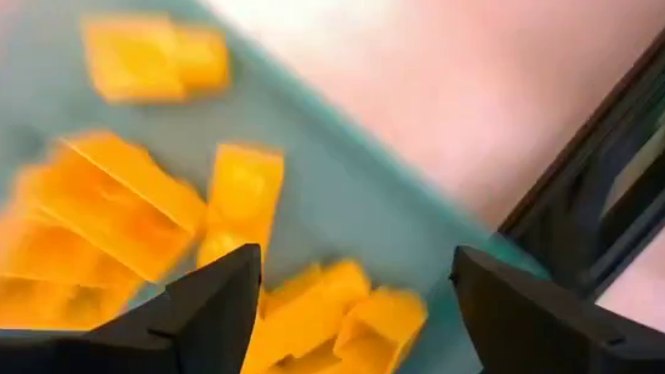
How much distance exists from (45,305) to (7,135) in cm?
9.8

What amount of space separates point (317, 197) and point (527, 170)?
0.130m

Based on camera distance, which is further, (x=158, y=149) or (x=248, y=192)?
(x=158, y=149)

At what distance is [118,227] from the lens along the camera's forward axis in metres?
0.173

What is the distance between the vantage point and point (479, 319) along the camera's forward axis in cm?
9.2

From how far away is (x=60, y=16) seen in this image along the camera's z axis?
7.73 inches

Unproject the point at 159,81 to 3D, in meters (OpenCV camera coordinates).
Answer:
(-0.078, -0.047, 0.176)

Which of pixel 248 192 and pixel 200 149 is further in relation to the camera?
pixel 200 149

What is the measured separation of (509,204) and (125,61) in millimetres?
226

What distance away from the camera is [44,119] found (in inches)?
8.25

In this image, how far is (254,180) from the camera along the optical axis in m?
0.179

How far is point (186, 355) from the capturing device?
0.060m

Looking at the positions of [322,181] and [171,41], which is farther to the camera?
[322,181]

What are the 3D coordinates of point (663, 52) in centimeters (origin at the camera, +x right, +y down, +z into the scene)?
(18.5, -7.5, 22.3)

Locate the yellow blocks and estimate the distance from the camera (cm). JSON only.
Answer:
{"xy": [130, 214], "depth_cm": 17.7}

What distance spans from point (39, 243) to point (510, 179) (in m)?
0.252

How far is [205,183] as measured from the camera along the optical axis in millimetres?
225

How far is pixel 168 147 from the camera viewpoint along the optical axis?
0.716 feet
